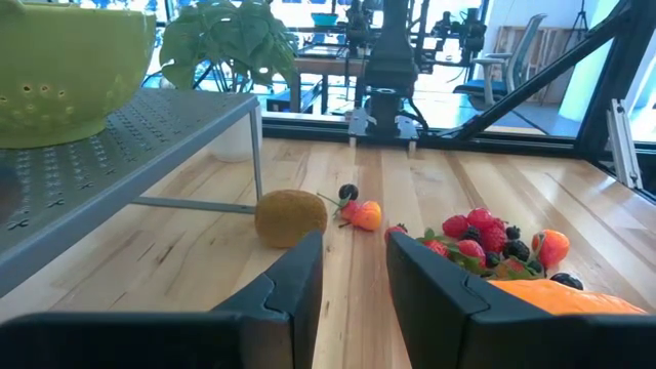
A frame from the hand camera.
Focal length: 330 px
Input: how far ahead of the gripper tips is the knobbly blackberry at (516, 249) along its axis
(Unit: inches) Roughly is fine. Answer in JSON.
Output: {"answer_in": 7}
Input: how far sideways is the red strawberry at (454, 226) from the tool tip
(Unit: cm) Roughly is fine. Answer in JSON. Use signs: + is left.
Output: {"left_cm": -12}
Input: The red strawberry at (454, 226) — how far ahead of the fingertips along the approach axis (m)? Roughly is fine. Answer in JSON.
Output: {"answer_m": 0.22}
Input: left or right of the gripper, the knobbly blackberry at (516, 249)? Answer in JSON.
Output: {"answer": "right"}
